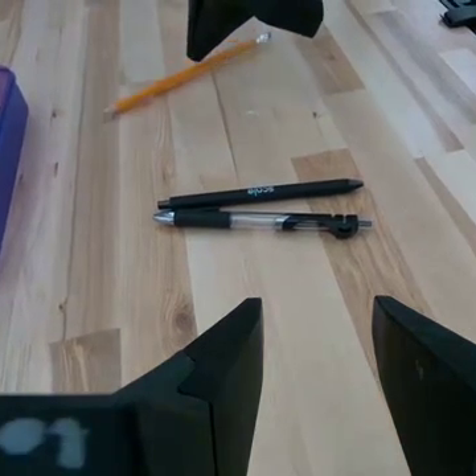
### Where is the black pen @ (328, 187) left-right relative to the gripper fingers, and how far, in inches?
Right: 0.8in.

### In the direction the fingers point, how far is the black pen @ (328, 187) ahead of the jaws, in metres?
0.202m.

